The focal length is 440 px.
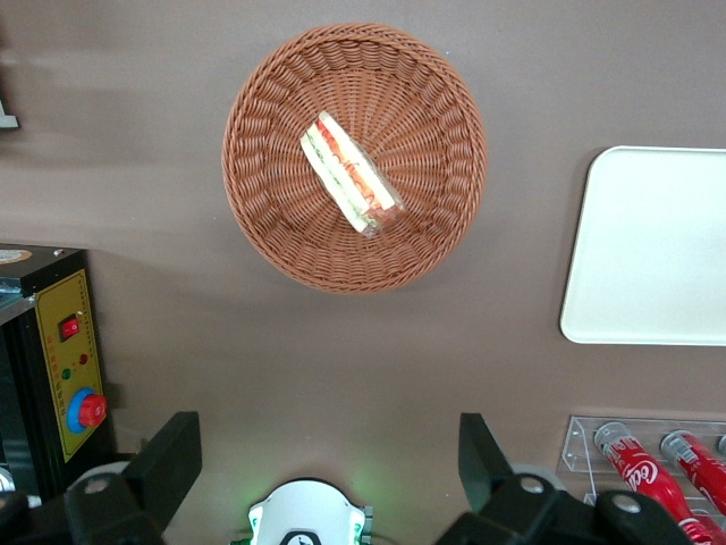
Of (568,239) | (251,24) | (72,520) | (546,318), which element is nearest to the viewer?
(72,520)

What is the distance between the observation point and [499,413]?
66.3 cm

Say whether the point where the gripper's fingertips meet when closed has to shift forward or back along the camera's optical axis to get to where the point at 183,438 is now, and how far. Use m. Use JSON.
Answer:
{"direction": "back", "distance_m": 0.030}

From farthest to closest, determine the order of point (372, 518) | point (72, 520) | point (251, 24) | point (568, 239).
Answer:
point (372, 518)
point (568, 239)
point (251, 24)
point (72, 520)

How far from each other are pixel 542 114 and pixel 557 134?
0.031 m

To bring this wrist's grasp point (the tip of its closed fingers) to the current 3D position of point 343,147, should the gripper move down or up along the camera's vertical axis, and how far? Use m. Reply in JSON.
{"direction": "up", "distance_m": 0.190}

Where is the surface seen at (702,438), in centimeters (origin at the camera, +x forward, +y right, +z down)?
(67.8, 52.1, 24.8)

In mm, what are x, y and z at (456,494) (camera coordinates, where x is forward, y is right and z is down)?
(715, 148, 353)

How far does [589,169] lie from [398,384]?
383mm

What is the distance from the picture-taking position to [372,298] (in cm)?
59.8

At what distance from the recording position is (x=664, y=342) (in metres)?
0.619

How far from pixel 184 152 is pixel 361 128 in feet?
0.715

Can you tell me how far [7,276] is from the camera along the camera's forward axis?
0.461 metres

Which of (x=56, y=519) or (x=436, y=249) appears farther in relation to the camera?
(x=436, y=249)

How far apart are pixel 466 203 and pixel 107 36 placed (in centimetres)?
44.7

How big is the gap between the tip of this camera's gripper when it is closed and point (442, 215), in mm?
405

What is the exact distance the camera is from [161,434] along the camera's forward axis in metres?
0.130

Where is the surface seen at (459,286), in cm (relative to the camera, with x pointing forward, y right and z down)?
(59.4, 12.7, 1.1)

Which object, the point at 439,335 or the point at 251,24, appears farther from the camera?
the point at 439,335

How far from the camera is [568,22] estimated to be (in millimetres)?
490

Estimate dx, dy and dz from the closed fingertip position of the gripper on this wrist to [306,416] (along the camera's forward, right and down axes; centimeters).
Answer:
(49.8, -7.7, 15.5)

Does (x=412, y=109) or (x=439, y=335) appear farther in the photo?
(x=439, y=335)

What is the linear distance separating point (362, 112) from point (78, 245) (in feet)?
1.329

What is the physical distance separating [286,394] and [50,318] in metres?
0.312

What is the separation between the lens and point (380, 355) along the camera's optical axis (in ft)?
2.062

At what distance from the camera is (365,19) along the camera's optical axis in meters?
0.489

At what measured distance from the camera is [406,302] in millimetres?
601
